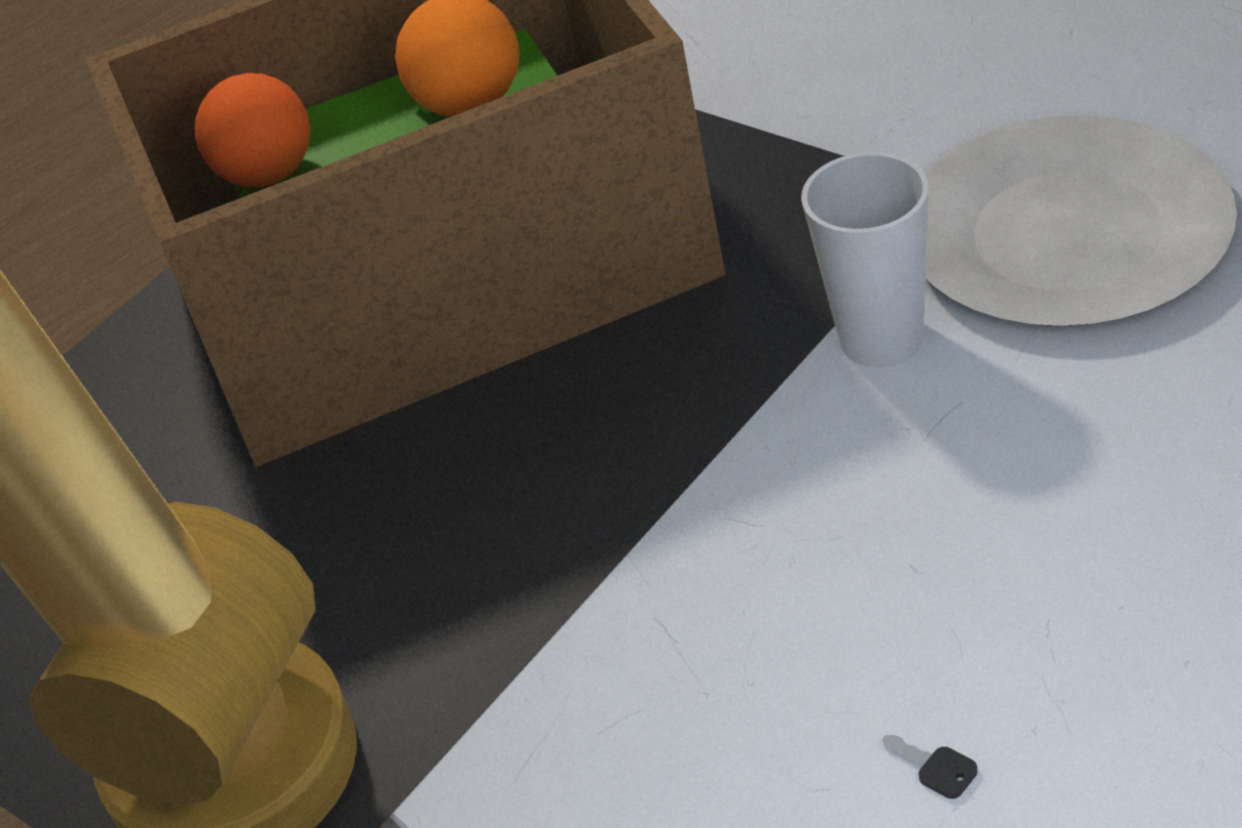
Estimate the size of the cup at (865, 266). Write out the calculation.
True size ≈ 11.9 cm
Opposite edges: (865, 152), (865, 365)
Size in the image = 365 - 152 = 213 px
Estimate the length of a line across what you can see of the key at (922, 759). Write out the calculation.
True size ≈ 4.7 cm
Opposite edges: (883, 738), (969, 784)
Size in the image = √((969 - 883)² + (784 - 738)²) = 98 px
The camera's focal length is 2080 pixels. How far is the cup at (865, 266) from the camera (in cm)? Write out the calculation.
Depth = focal length · true size / size in the image = 2080 · 11.9 / 213 = 116.2 cm
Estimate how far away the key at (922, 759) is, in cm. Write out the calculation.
Depth = focal length · true size / size in the image = 2080 · 4.7 / 98 = 99.8 cm
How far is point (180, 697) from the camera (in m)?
0.92
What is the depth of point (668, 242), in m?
1.22
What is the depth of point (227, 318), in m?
1.13
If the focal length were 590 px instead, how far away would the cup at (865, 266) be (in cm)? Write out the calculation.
Depth = focal length · true size / size in the image = 590 · 11.9 / 213 = 33.0 cm
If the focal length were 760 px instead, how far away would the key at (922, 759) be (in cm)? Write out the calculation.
Depth = focal length · true size / size in the image = 760 · 4.7 / 98 = 36.4 cm
